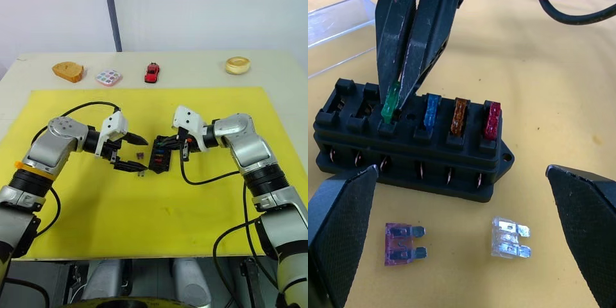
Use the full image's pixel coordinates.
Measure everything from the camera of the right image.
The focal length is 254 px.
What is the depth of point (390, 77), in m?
0.120
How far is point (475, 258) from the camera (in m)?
0.125
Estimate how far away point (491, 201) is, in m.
0.143
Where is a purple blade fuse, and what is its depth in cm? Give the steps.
Location: (402, 243)
Edges: (405, 224), (405, 264)
Size in the image = 264 − 224 = 40 px
Physical size ≈ 1.9 cm
Distance from the camera = focal length × physical size ÷ size in the image = 254 × 1.9 ÷ 40 = 12.1 cm
